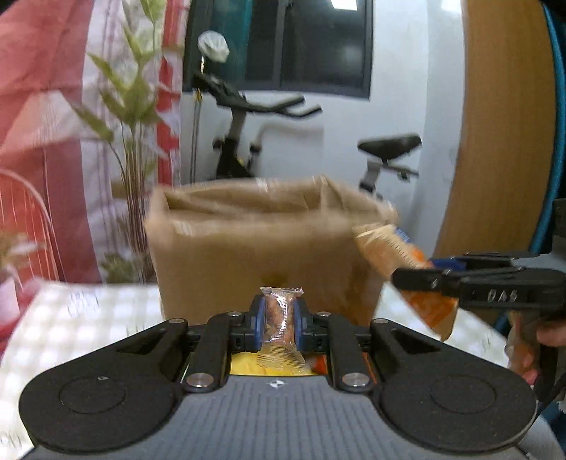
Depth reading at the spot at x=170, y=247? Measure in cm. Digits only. 22.2
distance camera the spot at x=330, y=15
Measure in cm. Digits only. 100.3
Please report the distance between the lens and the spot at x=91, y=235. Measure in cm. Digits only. 56.4
